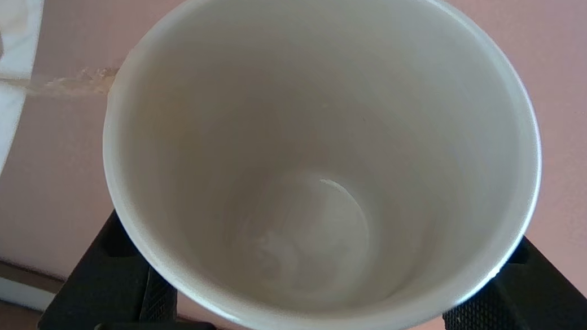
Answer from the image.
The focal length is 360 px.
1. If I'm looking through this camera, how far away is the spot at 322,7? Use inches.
3.2 inches
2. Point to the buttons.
not in frame
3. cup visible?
yes
